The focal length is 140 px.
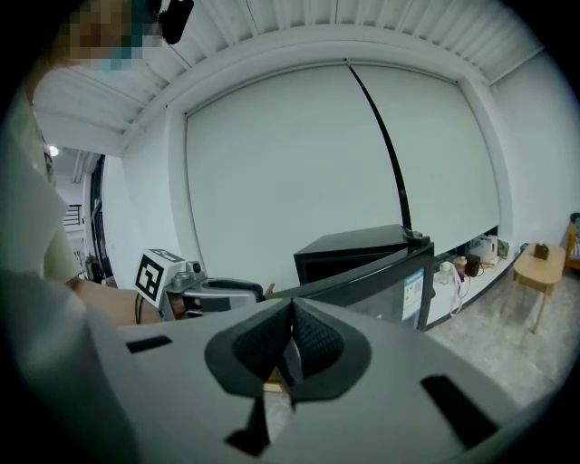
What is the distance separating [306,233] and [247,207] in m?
0.498

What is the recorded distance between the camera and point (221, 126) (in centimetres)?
99.3

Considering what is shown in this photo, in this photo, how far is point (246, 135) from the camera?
0.976m

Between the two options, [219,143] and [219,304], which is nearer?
[219,304]

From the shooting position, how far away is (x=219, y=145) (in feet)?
3.318

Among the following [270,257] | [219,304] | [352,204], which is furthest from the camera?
[270,257]

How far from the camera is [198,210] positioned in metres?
1.089

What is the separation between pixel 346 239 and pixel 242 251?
2.787 feet

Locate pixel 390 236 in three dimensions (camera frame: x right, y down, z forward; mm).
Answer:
(303, 19, 372)

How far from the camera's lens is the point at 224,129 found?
99.2 cm

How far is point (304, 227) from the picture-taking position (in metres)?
0.997

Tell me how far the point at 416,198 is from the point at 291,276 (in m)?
1.181

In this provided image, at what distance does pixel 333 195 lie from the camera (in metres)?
0.952

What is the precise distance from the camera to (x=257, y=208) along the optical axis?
1022 mm

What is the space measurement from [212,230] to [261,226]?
1.507 feet

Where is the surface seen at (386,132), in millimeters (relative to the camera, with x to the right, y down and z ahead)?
(756, -791, 830)

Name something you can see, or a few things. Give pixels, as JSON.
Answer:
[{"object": "door", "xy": [390, 281]}]

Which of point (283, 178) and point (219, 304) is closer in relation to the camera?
point (219, 304)
